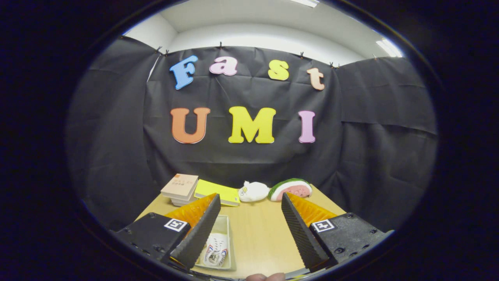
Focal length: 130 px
The real-world width of the white plush toy is close to 0.188 metres.
When the white plush toy and the light wooden table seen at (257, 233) are compared by distance to the camera, the closer is the light wooden table.
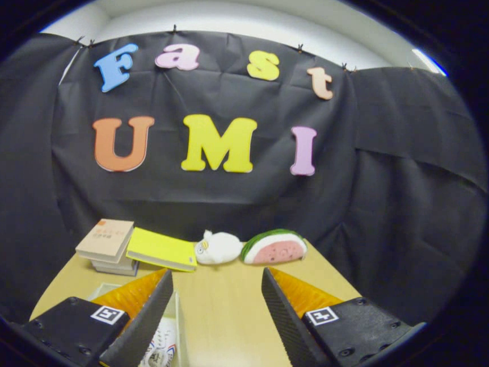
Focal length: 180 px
When the white plush toy and the beige-covered book are compared by distance to the camera, the closer is the beige-covered book.
